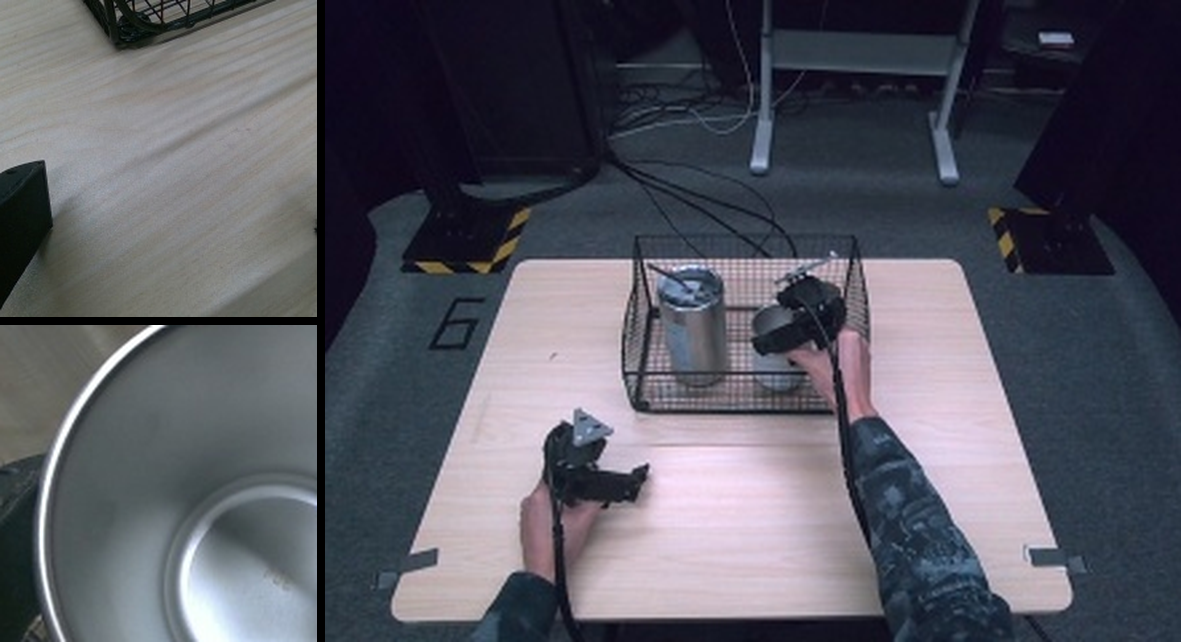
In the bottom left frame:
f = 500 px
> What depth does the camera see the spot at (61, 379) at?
147 mm.
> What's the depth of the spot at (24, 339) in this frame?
128 mm.
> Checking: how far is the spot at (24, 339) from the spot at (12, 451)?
51 mm.
